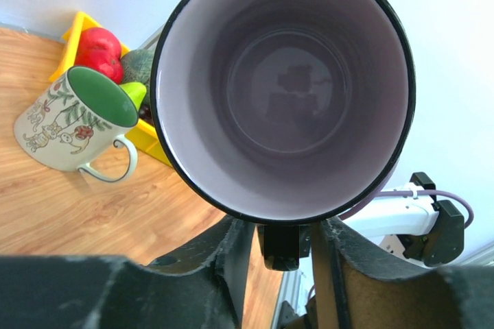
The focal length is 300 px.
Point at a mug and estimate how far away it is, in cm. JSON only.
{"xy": [80, 116], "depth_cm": 35.9}
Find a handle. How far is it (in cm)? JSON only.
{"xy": [121, 142], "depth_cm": 40.2}
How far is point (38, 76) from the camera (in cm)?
47.0
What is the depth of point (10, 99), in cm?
40.3
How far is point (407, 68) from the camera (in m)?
0.084
